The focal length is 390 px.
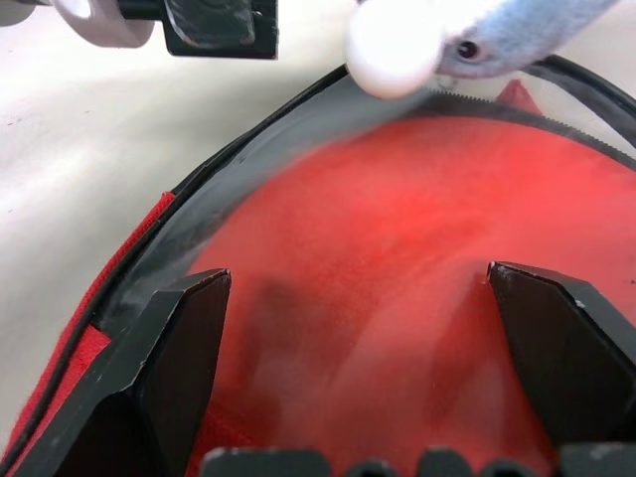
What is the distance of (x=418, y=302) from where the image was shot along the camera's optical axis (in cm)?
10.4

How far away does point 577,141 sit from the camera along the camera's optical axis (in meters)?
0.126

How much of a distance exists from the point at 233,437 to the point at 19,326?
106 millimetres

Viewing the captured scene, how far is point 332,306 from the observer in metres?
0.107

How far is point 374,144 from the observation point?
0.432ft

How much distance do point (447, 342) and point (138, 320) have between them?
2.82 inches

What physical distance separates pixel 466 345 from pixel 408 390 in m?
0.018

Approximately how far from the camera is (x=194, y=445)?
82 millimetres

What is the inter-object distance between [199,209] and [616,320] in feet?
0.361

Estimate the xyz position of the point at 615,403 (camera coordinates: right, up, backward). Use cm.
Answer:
(4.8, -2.6, -6.2)

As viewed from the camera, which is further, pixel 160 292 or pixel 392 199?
pixel 392 199

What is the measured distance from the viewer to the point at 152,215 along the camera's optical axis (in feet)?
0.406

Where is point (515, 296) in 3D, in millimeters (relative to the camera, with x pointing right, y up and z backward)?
(48, -14, -92)

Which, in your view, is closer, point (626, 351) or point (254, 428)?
point (626, 351)

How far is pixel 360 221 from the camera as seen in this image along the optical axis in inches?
4.70

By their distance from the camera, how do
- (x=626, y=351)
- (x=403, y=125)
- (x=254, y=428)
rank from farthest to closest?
(x=403, y=125) → (x=254, y=428) → (x=626, y=351)

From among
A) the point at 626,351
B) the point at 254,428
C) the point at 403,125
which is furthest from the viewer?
the point at 403,125

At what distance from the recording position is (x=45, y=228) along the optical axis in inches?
6.82

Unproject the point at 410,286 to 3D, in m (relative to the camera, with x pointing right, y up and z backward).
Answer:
(0.027, -0.013, -0.107)

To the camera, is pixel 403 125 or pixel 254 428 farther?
pixel 403 125

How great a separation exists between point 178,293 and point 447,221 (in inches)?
3.10

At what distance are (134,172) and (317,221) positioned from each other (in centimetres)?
10.9

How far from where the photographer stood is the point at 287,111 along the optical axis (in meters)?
0.145
